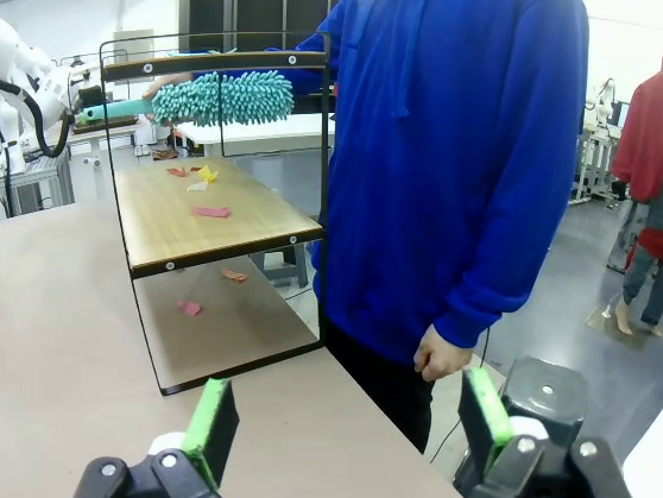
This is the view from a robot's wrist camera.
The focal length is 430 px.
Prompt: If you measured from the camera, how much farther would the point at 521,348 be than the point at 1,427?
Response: Around 146.4 centimeters

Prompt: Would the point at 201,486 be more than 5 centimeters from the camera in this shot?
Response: Yes

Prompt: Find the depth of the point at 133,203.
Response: Around 51.8 centimeters

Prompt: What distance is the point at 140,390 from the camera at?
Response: Around 43.6 centimeters

